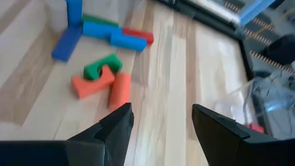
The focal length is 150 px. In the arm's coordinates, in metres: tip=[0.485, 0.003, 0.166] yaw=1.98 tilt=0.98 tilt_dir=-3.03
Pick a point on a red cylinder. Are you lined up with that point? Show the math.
Red cylinder: pixel (119, 90)
Spot straight below the gripper: (116, 145)
Gap right in the picture ≈ -0.012 m (as if seen from straight overhead; perspective puts the point's pixel right of the landing spot)
Gap up in the picture ≈ 0.081 m
Picture right, in the arm's axes = (cos(yaw), sin(yaw)) = (cos(1.98), sin(1.98)) = (-0.398, 0.917)
Picture up, in the arm's axes = (-sin(yaw), cos(yaw)) = (-0.917, -0.398)
Move = gap right × picture right + gap up × picture up = -0.012 × (-0.398, 0.917) + 0.081 × (-0.917, -0.398) = (-0.070, -0.043) m
Target = tip + move = (0.485, 0.003) + (-0.070, -0.043) = (0.415, -0.040) m
Distance to move = √((-0.070)² + (-0.043)²) = 0.082 m
Lined up (within 0.02 m)? 0.082 ≥ 0.02, so no
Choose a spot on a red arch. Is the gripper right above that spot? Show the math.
Red arch: pixel (90, 85)
Spot straight below the gripper: (116, 145)
Gap right in the picture ≈ -0.058 m
Gap up in the picture ≈ 0.078 m
Picture right, in the arm's axes = (cos(yaw), sin(yaw)) = (cos(1.98), sin(1.98)) = (-0.398, 0.917)
Picture up, in the arm's axes = (-sin(yaw), cos(yaw)) = (-0.917, -0.398)
Move = gap right × picture right + gap up × picture up = -0.058 × (-0.398, 0.917) + 0.078 × (-0.917, -0.398) = (-0.048, -0.084) m
Target = tip + move = (0.485, 0.003) + (-0.048, -0.084) = (0.437, -0.081) m
Distance to move = √((-0.048)² + (-0.084)²) = 0.097 m
Lined up (within 0.02 m)? 0.097 ≥ 0.02, so no
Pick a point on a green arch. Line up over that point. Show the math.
Green arch: pixel (98, 67)
Spot straight below the gripper: (116, 145)
Gap right in the picture ≈ -0.052 m
Gap up in the picture ≈ 0.117 m
Picture right, in the arm's axes = (cos(yaw), sin(yaw)) = (cos(1.98), sin(1.98)) = (-0.398, 0.917)
Picture up, in the arm's axes = (-sin(yaw), cos(yaw)) = (-0.917, -0.398)
Move = gap right × picture right + gap up × picture up = -0.052 × (-0.398, 0.917) + 0.117 × (-0.917, -0.398) = (-0.087, -0.094) m
Target = tip + move = (0.485, 0.003) + (-0.087, -0.094) = (0.398, -0.091) m
Distance to move = √((-0.087)² + (-0.094)²) = 0.128 m
Already lined up (within 0.02 m)? 0.128 ≥ 0.02, so no
